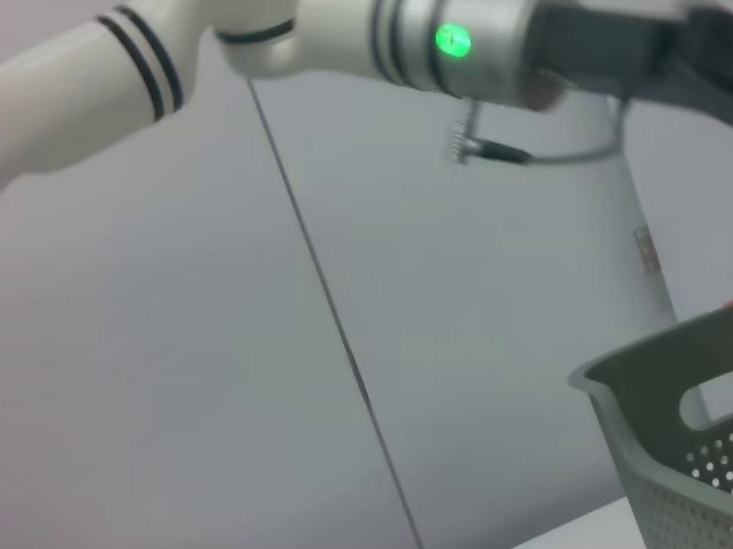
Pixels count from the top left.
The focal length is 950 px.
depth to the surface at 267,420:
32.4in.
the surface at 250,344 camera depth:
32.3in.
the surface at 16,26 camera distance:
30.7in.
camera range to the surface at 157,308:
31.6in.
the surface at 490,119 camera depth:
33.6in.
